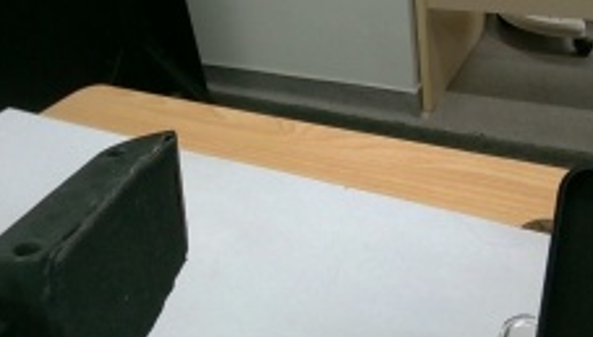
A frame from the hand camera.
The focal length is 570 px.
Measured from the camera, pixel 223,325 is 13.6 inches away.
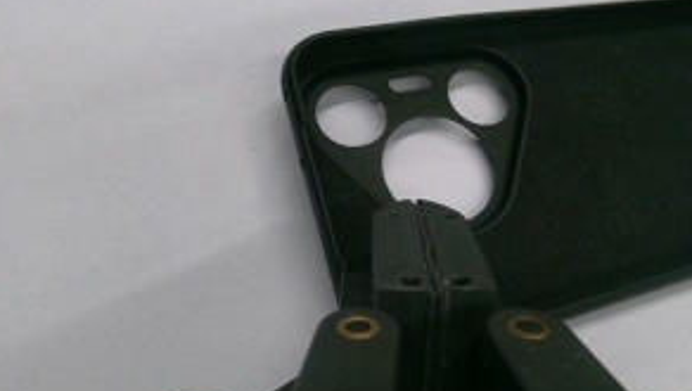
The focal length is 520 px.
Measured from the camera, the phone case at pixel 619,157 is 5.5 inches away.
